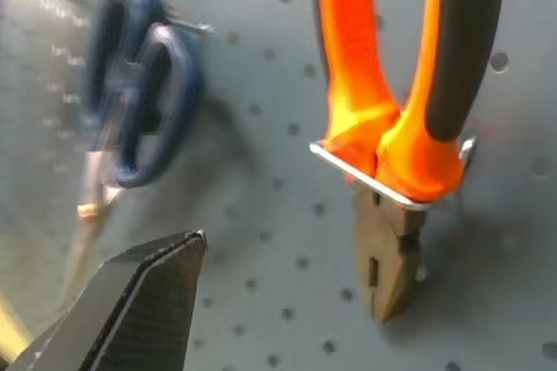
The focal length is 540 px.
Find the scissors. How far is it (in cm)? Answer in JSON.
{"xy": [147, 84], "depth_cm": 22.9}
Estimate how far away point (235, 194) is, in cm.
23.4
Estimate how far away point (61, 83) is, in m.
0.34
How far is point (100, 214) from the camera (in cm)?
29.4
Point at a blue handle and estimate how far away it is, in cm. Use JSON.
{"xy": [167, 68], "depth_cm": 23.0}
